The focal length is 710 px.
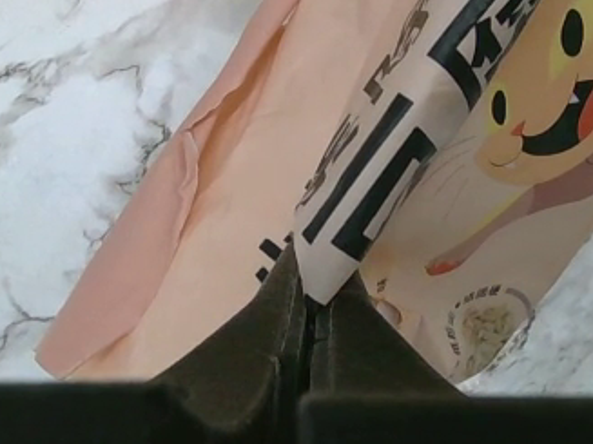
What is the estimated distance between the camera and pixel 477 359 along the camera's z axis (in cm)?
21.6

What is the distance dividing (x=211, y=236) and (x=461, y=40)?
3.55 inches

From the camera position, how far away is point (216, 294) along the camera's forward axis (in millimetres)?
168

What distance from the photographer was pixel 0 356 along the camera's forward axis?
0.993 feet

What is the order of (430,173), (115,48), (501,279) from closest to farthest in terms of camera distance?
(430,173)
(501,279)
(115,48)

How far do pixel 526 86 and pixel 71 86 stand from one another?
19.7cm

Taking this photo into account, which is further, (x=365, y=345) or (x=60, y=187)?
(x=60, y=187)

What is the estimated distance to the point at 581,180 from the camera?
19.3 centimetres

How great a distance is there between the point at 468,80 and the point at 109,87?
21.5cm

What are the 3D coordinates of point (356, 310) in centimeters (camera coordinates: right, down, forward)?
(0.9, 1.3, 10.6)

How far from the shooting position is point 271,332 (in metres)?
0.10

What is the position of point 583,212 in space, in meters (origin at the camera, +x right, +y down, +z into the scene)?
(0.085, -0.003, 0.205)

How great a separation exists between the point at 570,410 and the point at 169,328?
0.483 ft

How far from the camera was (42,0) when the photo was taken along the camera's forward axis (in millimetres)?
291

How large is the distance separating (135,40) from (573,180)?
0.598 ft

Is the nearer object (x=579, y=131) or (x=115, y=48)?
(x=579, y=131)

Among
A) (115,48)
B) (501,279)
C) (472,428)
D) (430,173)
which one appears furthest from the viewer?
(115,48)

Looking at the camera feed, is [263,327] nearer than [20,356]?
Yes

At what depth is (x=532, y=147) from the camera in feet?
0.56

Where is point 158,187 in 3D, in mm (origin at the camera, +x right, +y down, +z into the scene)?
(-35, -9, 187)

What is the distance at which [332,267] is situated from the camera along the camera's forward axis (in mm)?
107

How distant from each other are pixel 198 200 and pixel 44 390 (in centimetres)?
14.4

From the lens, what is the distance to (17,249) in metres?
0.30
